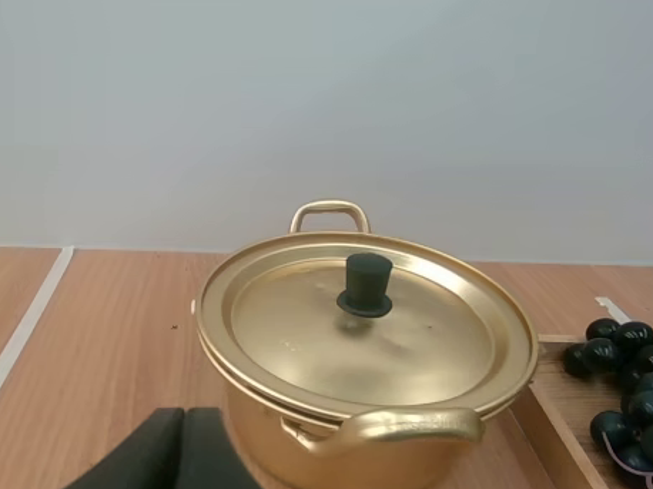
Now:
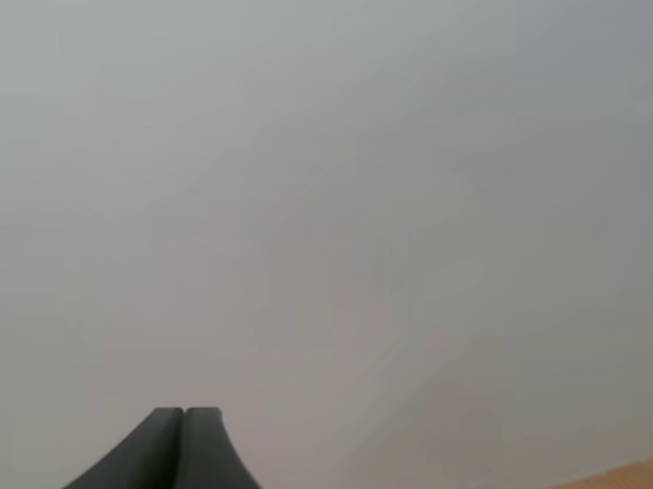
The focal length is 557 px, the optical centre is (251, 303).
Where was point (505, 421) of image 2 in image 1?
[475, 147]
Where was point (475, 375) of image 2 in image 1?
[466, 64]
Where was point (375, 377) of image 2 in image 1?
[360, 14]
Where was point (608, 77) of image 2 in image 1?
out of view
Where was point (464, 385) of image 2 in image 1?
[449, 72]
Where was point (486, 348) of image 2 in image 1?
[491, 27]
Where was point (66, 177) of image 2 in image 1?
out of view
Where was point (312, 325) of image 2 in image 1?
out of view
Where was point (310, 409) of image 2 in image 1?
[274, 32]
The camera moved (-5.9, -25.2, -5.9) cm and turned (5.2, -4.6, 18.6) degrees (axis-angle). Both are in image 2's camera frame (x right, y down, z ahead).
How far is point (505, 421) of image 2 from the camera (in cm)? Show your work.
In image 1: (475, 147)
Lens distortion: small
With the camera's turn undone = (475, 147) rotated by (-5.2, 4.6, -18.6) degrees = (466, 125)
Disparity in y = 125 - 421 = -296 px
Pixels from centre = 125 - 303 = -178 px
Depth = (focal length * move down - pixels from centre * move ahead) / disparity = (557 * (-25.2) - (-178) * (-5.9)) / (-296) = (-14036.4 - 1050.2) / (-296) = -15086.6 / (-296) = 51.0 cm
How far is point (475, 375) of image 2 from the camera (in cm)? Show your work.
In image 1: (466, 64)
Lens distortion: small
With the camera's turn undone = (466, 64) rotated by (-5.2, 4.6, -18.6) degrees = (429, 54)
Disparity in y = 54 - 375 = -321 px
Pixels from centre = 54 - 303 = -249 px
Depth = (focal length * move down - pixels from centre * move ahead) / disparity = (557 * (-25.2) - (-249) * (-5.9)) / (-321) = (-14036.4 - 1469.1) / (-321) = -15505.5 / (-321) = 48.3 cm
